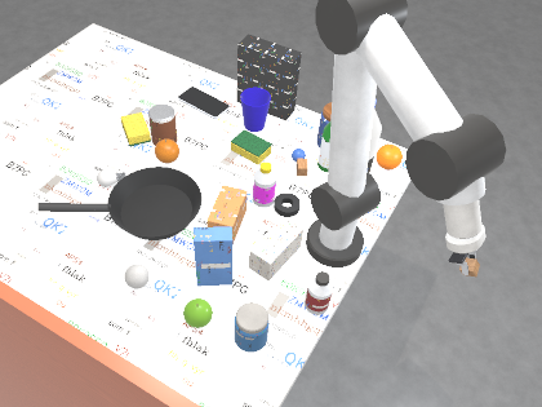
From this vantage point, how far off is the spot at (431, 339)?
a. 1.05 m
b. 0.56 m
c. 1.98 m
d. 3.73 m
c
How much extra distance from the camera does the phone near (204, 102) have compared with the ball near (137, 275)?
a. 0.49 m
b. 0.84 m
a
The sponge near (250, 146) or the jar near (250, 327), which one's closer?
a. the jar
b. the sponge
a
